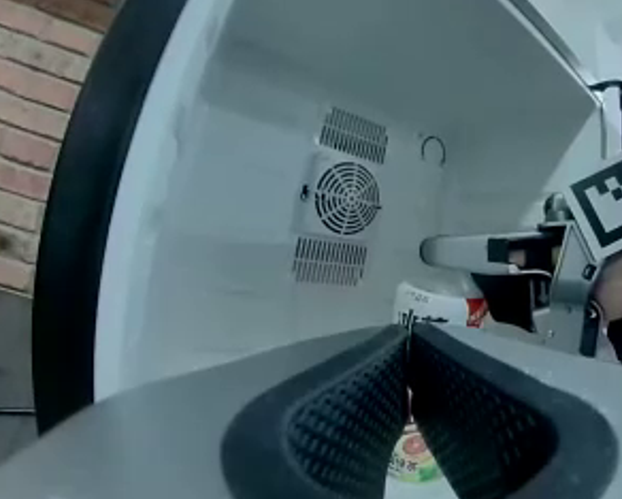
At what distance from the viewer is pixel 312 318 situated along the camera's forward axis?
1.254 ft

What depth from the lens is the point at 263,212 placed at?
33.9 cm

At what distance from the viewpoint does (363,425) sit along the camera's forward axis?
87 mm

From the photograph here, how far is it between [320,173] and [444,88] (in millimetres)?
165

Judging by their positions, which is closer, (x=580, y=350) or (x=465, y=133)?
(x=580, y=350)

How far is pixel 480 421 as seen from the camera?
71mm

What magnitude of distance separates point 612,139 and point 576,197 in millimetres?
171

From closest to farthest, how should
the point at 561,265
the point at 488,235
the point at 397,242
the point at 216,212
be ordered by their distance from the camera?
the point at 561,265
the point at 488,235
the point at 216,212
the point at 397,242

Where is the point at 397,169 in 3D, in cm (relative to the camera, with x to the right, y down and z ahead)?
(10.7, -10.0, 39.2)

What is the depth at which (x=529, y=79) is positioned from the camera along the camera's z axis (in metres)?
0.23

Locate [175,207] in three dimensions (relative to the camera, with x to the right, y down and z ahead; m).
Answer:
(-0.125, -0.034, 0.305)

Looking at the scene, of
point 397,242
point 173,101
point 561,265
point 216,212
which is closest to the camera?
point 173,101

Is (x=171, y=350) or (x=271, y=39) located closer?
(x=271, y=39)

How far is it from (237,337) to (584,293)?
1.039 ft

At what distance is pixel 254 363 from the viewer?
8.9 centimetres

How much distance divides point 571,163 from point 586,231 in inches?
6.66

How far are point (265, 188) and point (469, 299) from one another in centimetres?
22.2

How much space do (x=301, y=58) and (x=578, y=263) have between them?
31.0 cm

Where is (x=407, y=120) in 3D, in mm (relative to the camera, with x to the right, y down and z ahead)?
(120, -164, 377)

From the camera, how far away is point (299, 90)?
0.33 m

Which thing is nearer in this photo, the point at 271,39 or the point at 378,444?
the point at 378,444

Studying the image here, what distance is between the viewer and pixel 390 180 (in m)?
0.39

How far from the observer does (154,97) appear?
10.3cm
